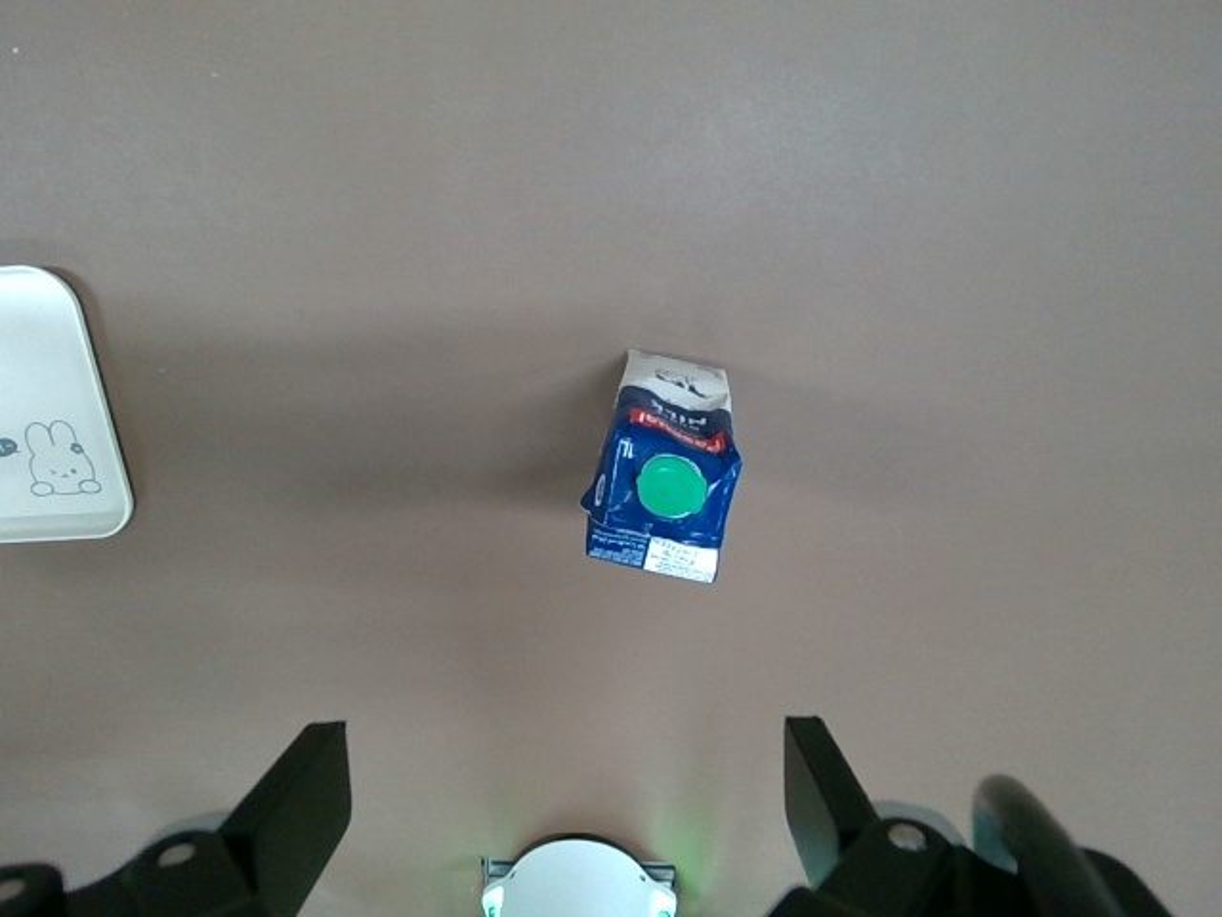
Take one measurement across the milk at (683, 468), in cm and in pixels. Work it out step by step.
Actual size ≈ 7.2 cm
Edges: (602, 450), (736, 481)
Apparent size = sqrt((736 - 602)^2 + (481 - 450)^2) = 138 px
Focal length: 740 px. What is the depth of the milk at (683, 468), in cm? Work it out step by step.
Distance from the camera = focal length * actual size / apparent size = 740 * 7.2 / 138 = 38.6 cm
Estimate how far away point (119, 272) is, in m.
0.56
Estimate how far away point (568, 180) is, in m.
0.53
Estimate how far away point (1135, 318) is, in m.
0.54
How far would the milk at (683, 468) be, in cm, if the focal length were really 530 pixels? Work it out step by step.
Distance from the camera = focal length * actual size / apparent size = 530 * 7.2 / 138 = 27.7 cm
